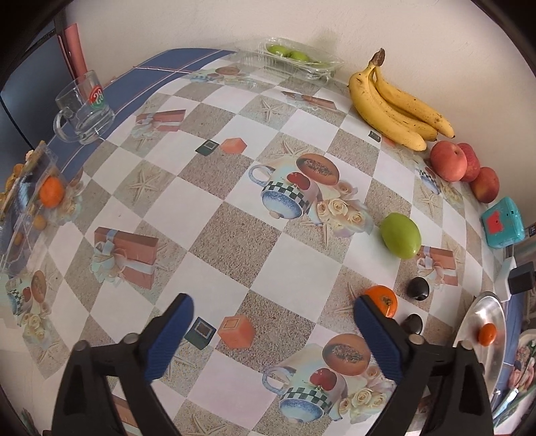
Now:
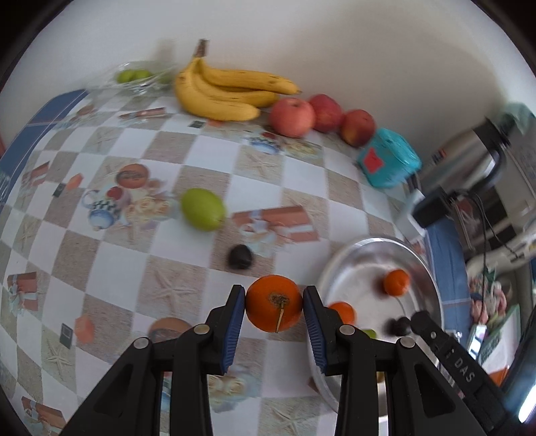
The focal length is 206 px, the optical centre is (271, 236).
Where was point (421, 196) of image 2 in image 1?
[514, 264]
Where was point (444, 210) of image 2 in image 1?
[530, 286]
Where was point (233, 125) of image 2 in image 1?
[404, 150]
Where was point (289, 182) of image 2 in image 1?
[446, 226]
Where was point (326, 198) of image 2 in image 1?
[465, 248]
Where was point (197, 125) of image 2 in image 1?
[376, 137]
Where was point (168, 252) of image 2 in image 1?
[361, 267]
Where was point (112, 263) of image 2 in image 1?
[296, 263]
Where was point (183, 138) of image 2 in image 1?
[367, 147]
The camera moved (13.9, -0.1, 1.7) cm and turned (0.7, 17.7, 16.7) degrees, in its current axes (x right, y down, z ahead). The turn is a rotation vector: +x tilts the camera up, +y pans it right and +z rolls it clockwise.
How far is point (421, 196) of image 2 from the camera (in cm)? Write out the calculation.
Match in image 1: (514, 264)
Lens distortion: too large to triangulate
Depth: about 31.4 cm
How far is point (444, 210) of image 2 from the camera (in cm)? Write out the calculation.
Match in image 1: (530, 286)
Lens distortion: too large to triangulate
Depth: about 22.8 cm
